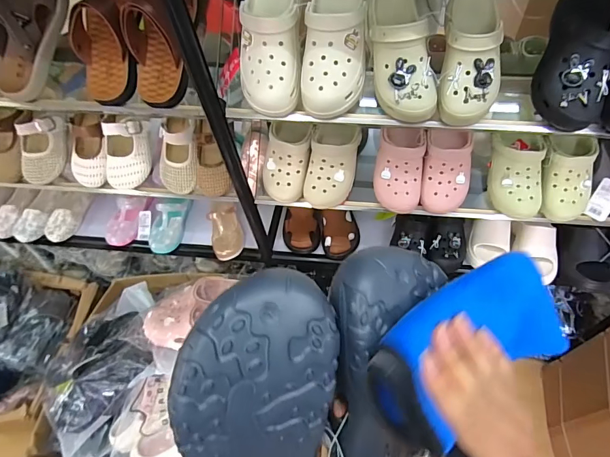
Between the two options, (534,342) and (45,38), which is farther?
(45,38)

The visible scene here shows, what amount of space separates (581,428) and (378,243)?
94.6cm

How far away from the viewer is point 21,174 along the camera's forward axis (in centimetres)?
104.2

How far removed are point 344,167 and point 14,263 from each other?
4.178 feet

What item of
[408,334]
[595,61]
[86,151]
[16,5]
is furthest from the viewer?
[86,151]

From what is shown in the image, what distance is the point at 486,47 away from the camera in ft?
1.812

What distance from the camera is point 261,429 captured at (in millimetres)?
251

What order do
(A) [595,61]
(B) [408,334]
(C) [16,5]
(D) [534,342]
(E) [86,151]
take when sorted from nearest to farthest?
(B) [408,334], (D) [534,342], (A) [595,61], (C) [16,5], (E) [86,151]

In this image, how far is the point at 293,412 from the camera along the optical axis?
0.254 m

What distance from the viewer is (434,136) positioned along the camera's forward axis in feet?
2.628

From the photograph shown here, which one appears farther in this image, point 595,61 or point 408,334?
point 595,61

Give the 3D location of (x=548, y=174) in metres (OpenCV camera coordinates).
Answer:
(0.520, -0.115, 0.756)

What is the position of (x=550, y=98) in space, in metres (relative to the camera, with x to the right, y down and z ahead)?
(0.397, -0.211, 0.568)

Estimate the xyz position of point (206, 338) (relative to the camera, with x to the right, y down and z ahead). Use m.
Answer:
(-0.056, 0.063, 0.229)

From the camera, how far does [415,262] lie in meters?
0.268

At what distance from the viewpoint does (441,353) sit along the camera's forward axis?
0.237 meters

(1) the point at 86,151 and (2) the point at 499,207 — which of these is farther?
(1) the point at 86,151

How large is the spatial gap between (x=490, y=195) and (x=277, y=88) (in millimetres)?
518

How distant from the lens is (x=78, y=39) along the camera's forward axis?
0.727 m

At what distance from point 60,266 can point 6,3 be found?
0.932 metres

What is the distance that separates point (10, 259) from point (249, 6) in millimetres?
1295

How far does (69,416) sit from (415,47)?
1088 millimetres

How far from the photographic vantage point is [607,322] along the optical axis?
1.175 m
